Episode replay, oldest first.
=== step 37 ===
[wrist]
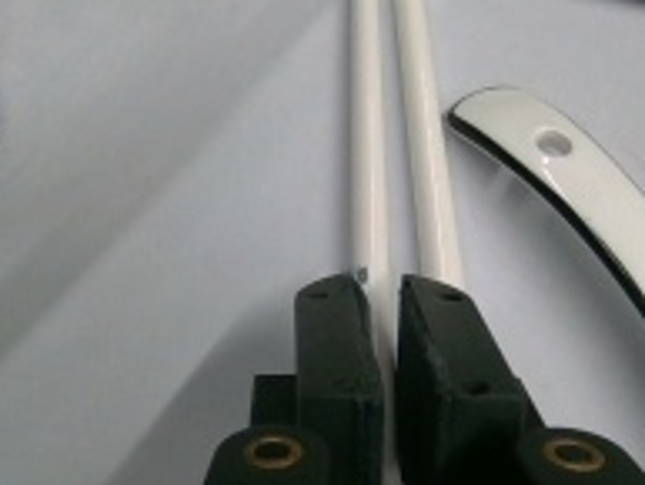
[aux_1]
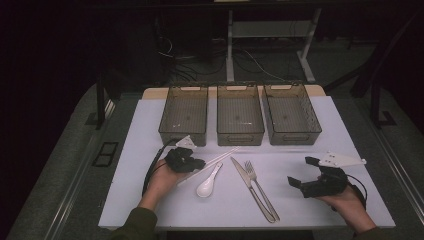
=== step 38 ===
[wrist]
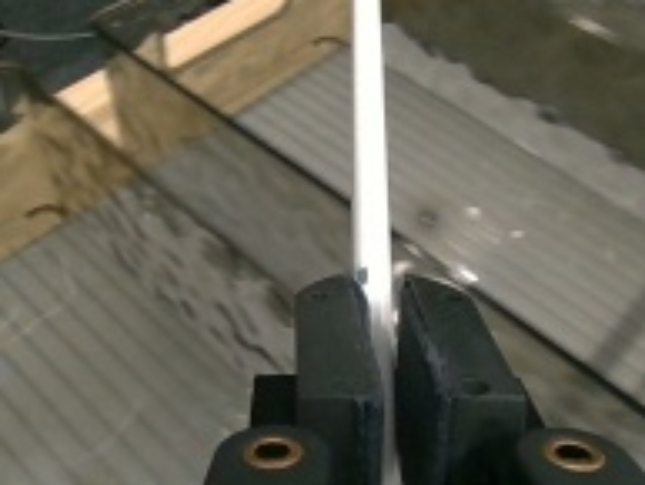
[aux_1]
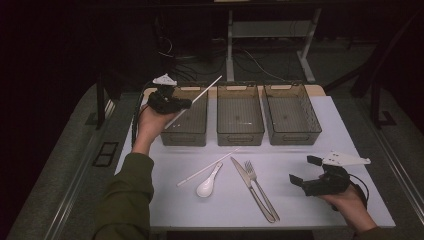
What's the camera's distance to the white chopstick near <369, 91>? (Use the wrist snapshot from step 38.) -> approximately 13.1 cm
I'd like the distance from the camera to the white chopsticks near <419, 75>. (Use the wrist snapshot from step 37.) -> approximately 14.4 cm
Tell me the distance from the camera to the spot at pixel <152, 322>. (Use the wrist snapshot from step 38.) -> approximately 28.7 cm
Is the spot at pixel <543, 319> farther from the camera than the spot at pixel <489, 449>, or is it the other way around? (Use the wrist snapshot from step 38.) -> the spot at pixel <543, 319>
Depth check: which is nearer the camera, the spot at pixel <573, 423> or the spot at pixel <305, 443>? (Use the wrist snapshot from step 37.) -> the spot at pixel <305, 443>
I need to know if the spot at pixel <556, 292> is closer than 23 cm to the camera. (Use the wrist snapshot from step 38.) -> no
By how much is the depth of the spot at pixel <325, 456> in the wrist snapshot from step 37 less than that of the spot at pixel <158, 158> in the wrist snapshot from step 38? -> 25.0 cm
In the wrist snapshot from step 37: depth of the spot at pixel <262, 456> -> approximately 6.8 cm
